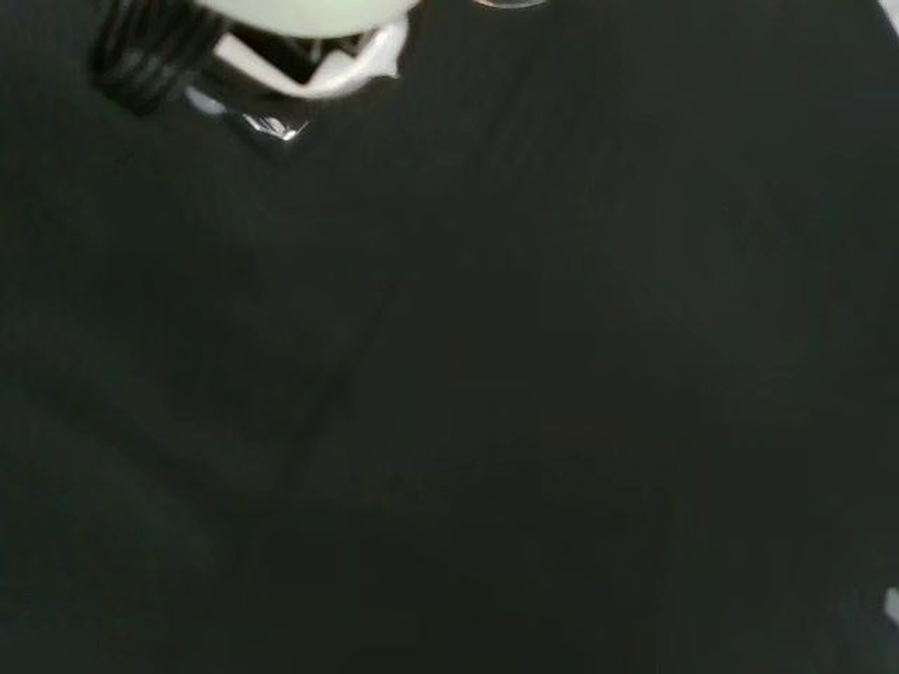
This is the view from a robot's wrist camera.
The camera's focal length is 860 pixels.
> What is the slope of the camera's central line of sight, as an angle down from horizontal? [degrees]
50
